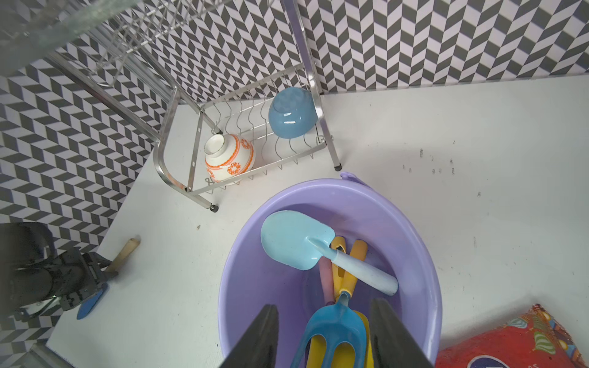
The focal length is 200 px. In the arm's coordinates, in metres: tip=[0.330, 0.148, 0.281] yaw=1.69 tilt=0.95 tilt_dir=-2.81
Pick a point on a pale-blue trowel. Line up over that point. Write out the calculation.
Pale-blue trowel: at (293, 238)
Going straight down, the gripper lands at: (360, 304)
Error right in the image: about -0.064 m
Error up in the image: about 0.069 m
Image right, in the arm's axes = (cos(yaw), sin(yaw)) = (cos(1.69), sin(1.69)) = (-0.119, 0.993)
Image up, in the arm's axes = (-sin(yaw), cos(yaw)) = (-0.993, -0.119)
Move = error right * image right + error up * image up = -0.064 * (-0.119, 0.993) + 0.069 * (-0.993, -0.119) = (-0.061, -0.072) m
Target = tip + move = (0.330, 0.148) + (-0.061, -0.072) = (0.269, 0.076) m
Length of the move = sqrt((-0.061)^2 + (-0.072)^2) = 0.094 m
Lined up before the move (within 0.02 m)? 0.094 >= 0.02, so no
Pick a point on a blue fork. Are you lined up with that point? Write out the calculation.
Blue fork: at (334, 322)
Going straight down, the gripper lands at: (360, 304)
Error right in the image: about -0.022 m
Error up in the image: about -0.016 m
Image right, in the arm's axes = (cos(yaw), sin(yaw)) = (cos(1.69), sin(1.69)) = (-0.119, 0.993)
Image up, in the arm's axes = (-sin(yaw), cos(yaw)) = (-0.993, -0.119)
Move = error right * image right + error up * image up = -0.022 * (-0.119, 0.993) + (-0.016) * (-0.993, -0.119) = (0.019, -0.020) m
Target = tip + move = (0.330, 0.148) + (0.019, -0.020) = (0.349, 0.128) m
Length of the move = sqrt(0.019^2 + (-0.020)^2) = 0.028 m
Lined up (within 0.02 m)? 0.028 >= 0.02, so no
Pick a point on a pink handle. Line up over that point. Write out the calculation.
Pink handle: at (326, 280)
Going straight down, the gripper lands at: (360, 304)
Error right in the image: about -0.042 m
Error up in the image: about 0.030 m
Image right, in the arm's axes = (cos(yaw), sin(yaw)) = (cos(1.69), sin(1.69)) = (-0.119, 0.993)
Image up, in the arm's axes = (-sin(yaw), cos(yaw)) = (-0.993, -0.119)
Move = error right * image right + error up * image up = -0.042 * (-0.119, 0.993) + 0.030 * (-0.993, -0.119) = (-0.025, -0.045) m
Target = tip + move = (0.330, 0.148) + (-0.025, -0.045) = (0.305, 0.103) m
Length of the move = sqrt((-0.025)^2 + (-0.045)^2) = 0.051 m
Lined up before the move (within 0.02 m)? 0.051 >= 0.02, so no
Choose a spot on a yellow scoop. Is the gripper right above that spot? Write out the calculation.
Yellow scoop: at (319, 349)
Going straight down, the gripper lands at: (360, 304)
Error right in the image: about -0.039 m
Error up in the image: about -0.041 m
Image right, in the arm's axes = (cos(yaw), sin(yaw)) = (cos(1.69), sin(1.69)) = (-0.119, 0.993)
Image up, in the arm's axes = (-sin(yaw), cos(yaw)) = (-0.993, -0.119)
Move = error right * image right + error up * image up = -0.039 * (-0.119, 0.993) + (-0.041) * (-0.993, -0.119) = (0.045, -0.034) m
Target = tip + move = (0.330, 0.148) + (0.045, -0.034) = (0.375, 0.114) m
Length of the move = sqrt(0.045^2 + (-0.034)^2) = 0.056 m
Lined up (within 0.02 m)? 0.056 >= 0.02, so no
